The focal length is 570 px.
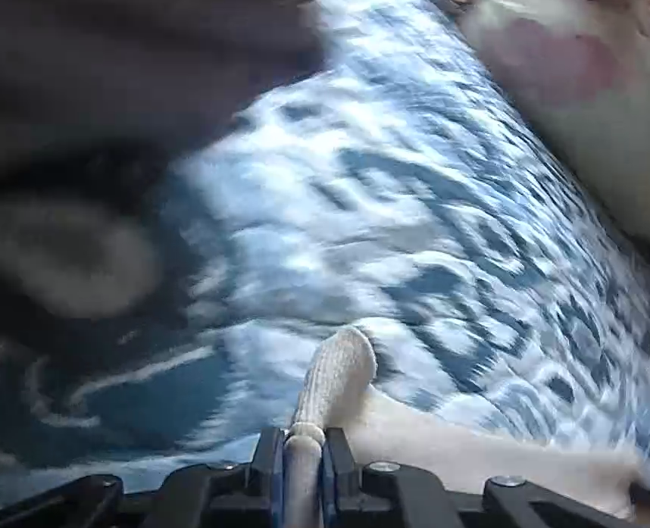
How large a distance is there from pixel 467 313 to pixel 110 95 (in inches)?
9.35

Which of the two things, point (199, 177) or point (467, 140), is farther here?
point (467, 140)

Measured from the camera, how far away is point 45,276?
0.516ft

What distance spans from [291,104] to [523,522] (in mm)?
282

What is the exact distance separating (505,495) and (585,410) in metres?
0.341

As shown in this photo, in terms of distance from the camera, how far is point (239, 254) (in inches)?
8.64

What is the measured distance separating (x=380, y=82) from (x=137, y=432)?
37.7cm

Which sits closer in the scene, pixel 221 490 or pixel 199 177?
pixel 221 490

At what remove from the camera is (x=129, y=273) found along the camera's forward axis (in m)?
0.180

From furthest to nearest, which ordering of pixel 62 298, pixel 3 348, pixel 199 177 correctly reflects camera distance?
pixel 199 177
pixel 62 298
pixel 3 348

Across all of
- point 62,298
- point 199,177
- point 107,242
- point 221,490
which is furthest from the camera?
point 199,177

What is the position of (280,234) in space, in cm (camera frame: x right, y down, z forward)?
(-1.9, -1.3, 24.5)

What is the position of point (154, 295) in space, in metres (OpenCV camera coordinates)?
(-0.056, 0.010, 0.181)

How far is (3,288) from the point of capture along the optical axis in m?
0.145

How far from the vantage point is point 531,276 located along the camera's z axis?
434mm

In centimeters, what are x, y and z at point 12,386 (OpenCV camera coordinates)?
(-8.3, 3.1, 13.1)

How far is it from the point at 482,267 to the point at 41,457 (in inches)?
12.03

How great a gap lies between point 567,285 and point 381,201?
261 millimetres

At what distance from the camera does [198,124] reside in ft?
0.626

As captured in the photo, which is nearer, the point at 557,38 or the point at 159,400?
the point at 159,400

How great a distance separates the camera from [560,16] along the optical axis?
2.549 feet

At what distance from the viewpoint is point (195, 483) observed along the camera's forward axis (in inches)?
3.61

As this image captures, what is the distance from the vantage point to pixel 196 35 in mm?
164
